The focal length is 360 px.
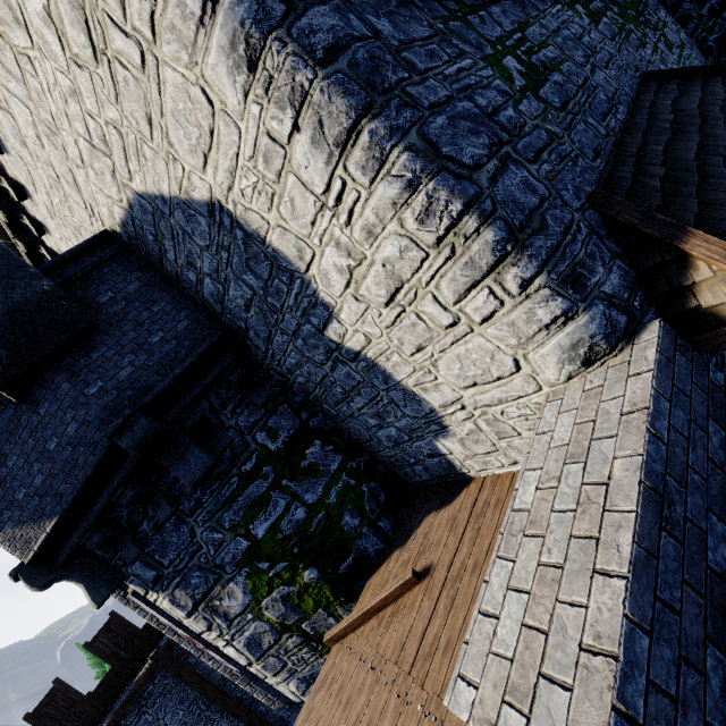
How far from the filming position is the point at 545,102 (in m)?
3.83

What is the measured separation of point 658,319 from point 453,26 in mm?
3411

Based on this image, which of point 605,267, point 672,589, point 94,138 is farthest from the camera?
point 94,138

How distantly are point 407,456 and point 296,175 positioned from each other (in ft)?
15.1

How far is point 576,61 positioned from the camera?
4715 mm

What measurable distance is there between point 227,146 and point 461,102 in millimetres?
2139

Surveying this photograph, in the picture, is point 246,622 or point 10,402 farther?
point 246,622

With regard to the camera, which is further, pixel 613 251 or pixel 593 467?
pixel 613 251

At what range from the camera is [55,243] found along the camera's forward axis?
309 inches

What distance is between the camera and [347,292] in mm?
3969

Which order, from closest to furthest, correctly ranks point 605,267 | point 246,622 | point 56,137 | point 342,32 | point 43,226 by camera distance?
point 342,32 < point 605,267 < point 56,137 < point 246,622 < point 43,226

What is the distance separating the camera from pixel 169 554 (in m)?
6.12

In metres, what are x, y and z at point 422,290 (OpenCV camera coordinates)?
(0.56, -0.67, 3.40)

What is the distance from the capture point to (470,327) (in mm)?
3412

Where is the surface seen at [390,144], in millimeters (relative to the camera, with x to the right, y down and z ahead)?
(214, -1679, 2791)

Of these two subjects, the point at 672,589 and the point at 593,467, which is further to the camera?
the point at 593,467

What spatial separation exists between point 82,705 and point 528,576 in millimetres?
16849

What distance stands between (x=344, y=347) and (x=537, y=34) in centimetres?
456

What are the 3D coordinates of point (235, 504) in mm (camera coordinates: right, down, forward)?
(-2057, 2277, 5852)

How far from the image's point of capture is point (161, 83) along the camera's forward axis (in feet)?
10.7

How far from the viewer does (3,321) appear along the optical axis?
457 centimetres

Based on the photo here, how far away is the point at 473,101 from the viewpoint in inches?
127

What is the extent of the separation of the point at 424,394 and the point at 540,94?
3507 mm
